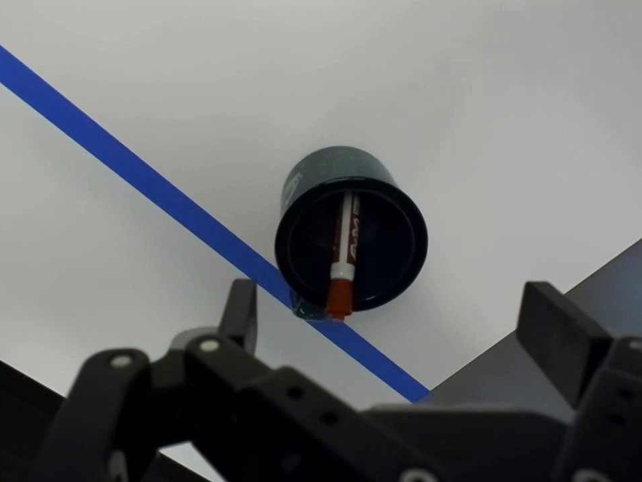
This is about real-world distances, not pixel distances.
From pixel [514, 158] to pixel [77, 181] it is 35.9 cm.
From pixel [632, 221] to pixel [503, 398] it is 89.8 cm.
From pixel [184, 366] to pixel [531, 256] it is 40.9 cm.
